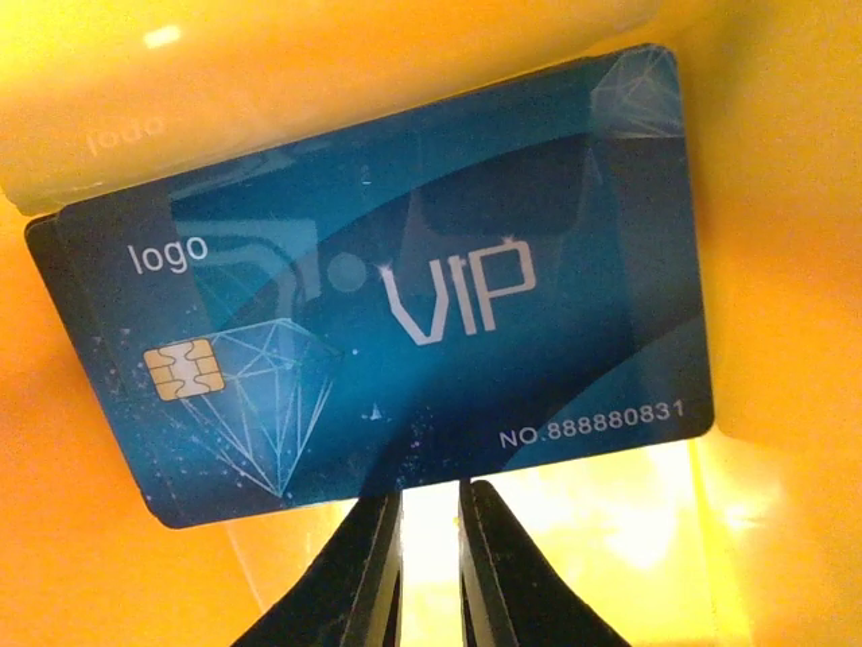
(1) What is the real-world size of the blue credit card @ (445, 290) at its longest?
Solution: 89 mm
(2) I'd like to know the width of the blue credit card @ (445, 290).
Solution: 52 mm
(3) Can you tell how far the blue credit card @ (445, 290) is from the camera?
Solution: 72 mm
